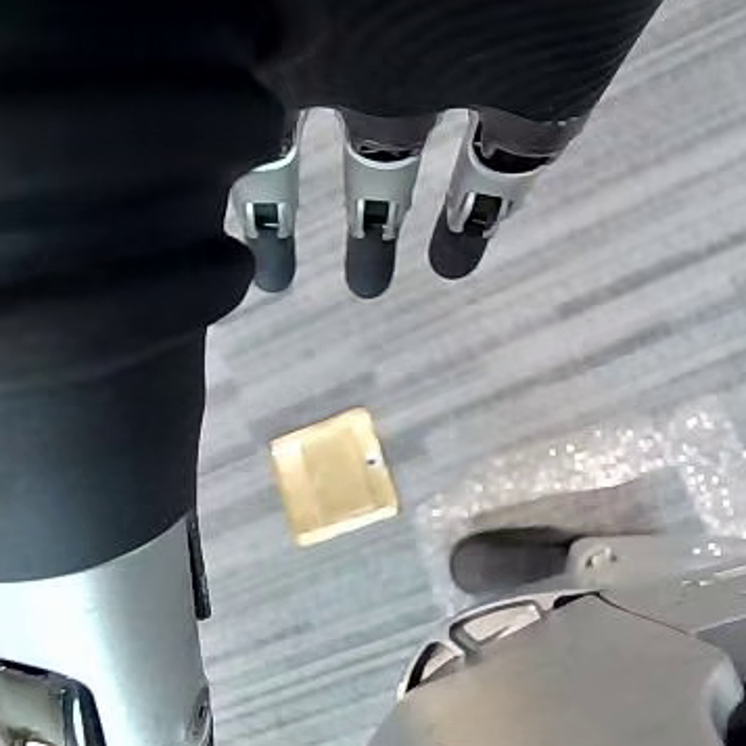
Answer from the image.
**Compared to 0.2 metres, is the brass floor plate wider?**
nope

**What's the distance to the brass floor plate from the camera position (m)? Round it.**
0.64

